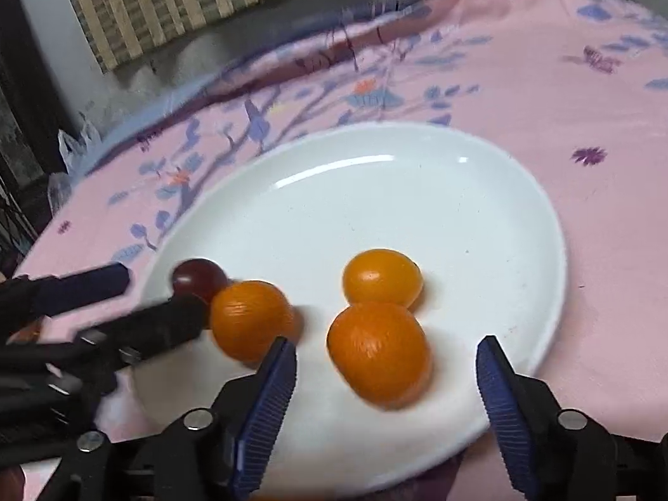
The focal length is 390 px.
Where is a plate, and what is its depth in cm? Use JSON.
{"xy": [439, 195], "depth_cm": 25.0}
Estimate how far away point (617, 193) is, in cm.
22.0
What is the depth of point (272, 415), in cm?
9.0
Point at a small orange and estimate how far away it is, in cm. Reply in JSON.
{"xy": [379, 275], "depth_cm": 18.4}
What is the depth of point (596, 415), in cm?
14.1
